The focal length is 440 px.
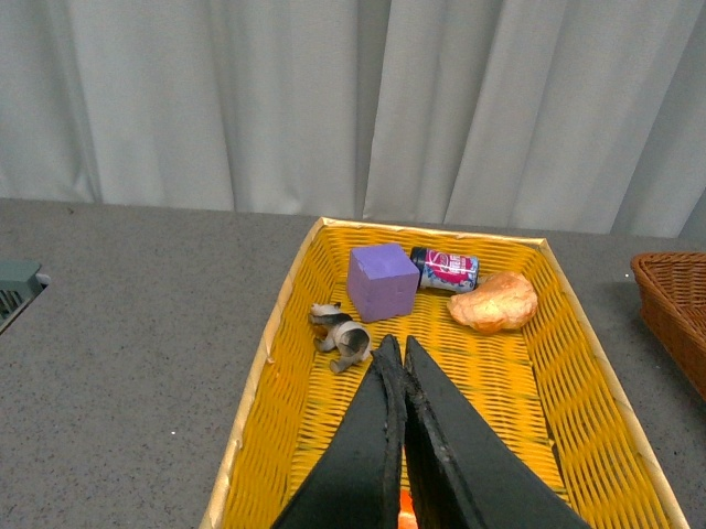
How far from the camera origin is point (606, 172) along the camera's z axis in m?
0.625

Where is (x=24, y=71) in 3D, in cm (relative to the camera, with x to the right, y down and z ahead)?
(-42.5, -26.0, 56.6)

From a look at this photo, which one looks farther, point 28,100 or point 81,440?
point 28,100

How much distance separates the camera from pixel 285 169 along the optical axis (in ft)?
2.120

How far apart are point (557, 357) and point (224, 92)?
520 millimetres

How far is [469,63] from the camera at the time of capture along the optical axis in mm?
554

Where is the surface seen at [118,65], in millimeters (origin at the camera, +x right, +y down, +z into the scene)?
(-301, -265, 561)

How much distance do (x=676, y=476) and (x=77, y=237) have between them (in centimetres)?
72.3

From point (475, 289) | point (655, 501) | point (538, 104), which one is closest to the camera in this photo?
point (655, 501)

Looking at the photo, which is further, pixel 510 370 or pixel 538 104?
pixel 538 104

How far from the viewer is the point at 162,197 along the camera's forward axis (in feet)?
2.204

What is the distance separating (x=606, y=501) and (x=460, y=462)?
12.63 inches

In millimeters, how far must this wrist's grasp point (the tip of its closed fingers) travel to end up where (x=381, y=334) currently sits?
369

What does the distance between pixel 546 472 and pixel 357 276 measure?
245 mm

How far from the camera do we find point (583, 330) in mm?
400

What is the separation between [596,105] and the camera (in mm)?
568

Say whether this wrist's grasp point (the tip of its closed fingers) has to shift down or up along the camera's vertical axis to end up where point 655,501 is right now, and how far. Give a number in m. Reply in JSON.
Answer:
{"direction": "down", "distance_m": 0.129}

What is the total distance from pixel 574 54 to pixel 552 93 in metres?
0.049

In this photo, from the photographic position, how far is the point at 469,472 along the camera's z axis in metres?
0.062

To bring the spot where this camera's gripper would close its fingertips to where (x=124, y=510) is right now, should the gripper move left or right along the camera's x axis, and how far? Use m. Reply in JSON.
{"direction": "left", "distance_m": 0.176}

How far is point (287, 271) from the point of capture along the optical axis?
0.558 metres

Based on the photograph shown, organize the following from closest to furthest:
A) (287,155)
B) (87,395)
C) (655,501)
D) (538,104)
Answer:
(655,501) → (87,395) → (538,104) → (287,155)

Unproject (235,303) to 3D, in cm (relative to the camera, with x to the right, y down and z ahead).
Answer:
(-13.4, 3.7, 50.6)

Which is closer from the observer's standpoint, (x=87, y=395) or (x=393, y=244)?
(x=87, y=395)

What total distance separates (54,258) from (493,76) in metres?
0.598

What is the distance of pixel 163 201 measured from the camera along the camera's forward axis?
0.674 metres

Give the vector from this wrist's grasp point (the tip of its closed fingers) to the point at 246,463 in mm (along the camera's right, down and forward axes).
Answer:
(-79, 107, 184)
